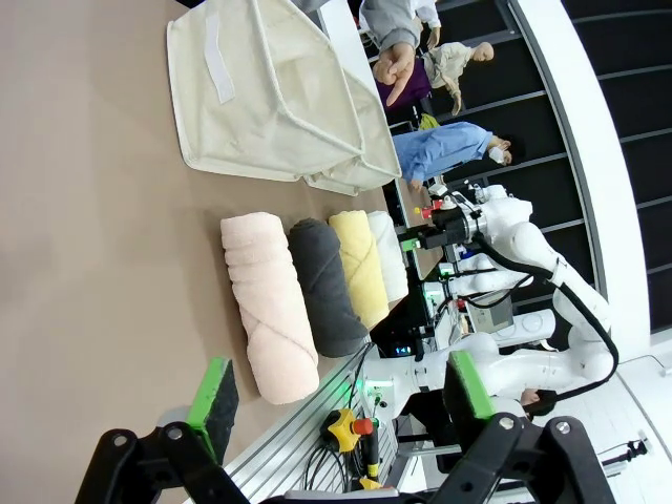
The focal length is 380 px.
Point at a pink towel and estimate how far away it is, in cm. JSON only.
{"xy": [267, 289], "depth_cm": 40.1}
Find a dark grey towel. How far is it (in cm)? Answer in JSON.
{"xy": [339, 333], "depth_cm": 54.0}
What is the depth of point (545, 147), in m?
3.633
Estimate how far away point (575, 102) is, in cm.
328.9
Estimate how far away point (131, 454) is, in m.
0.090
